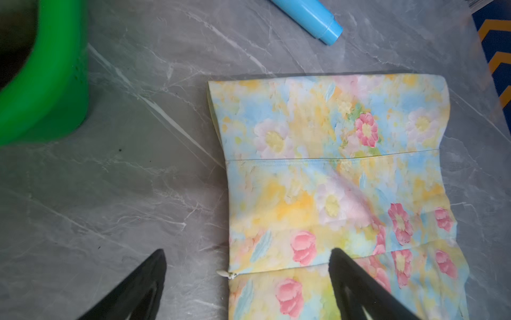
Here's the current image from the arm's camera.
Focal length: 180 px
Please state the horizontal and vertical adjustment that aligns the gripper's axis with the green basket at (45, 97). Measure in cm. left: 9.8 centimetres, up: 7.3 centimetres
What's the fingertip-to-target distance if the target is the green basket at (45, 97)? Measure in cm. 12.6 centimetres
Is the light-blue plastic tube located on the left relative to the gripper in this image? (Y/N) N
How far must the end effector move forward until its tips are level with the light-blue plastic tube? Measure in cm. 23.2 centimetres
